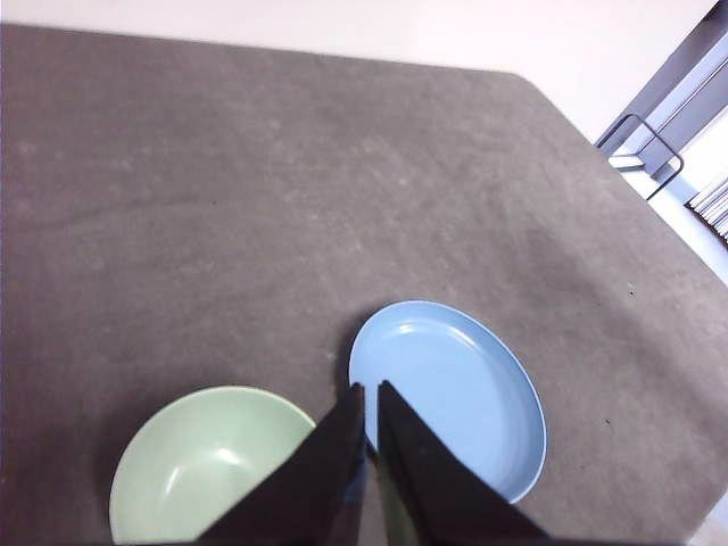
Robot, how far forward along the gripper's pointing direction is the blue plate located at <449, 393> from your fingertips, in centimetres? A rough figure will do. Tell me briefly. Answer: Approx. 31 centimetres.
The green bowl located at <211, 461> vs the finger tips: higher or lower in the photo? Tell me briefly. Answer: In the photo, the green bowl located at <211, 461> appears lower than the finger tips.
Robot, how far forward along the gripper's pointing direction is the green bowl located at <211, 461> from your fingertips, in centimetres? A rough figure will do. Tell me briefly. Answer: Approx. 19 centimetres.
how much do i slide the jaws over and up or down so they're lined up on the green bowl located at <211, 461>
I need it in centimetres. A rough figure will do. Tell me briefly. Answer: Just 12 centimetres left and 18 centimetres down.
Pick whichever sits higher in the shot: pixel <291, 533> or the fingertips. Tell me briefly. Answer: The fingertips are higher in the shot.
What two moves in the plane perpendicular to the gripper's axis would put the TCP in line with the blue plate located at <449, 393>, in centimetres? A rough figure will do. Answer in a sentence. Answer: The gripper should go 7 centimetres right and 20 centimetres down.
